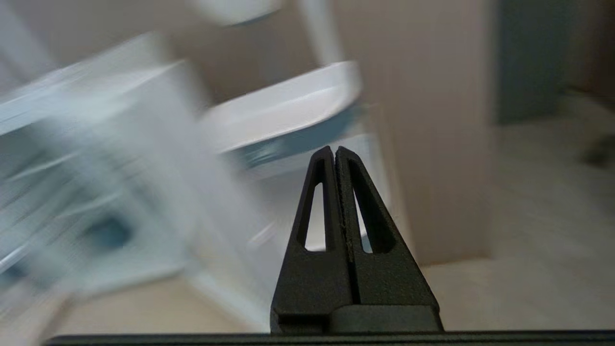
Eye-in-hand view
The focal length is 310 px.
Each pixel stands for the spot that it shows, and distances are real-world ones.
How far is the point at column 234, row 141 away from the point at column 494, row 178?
about 1.58 meters

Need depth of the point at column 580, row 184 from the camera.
about 1.52 meters

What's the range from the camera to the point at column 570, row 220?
about 1.41 meters

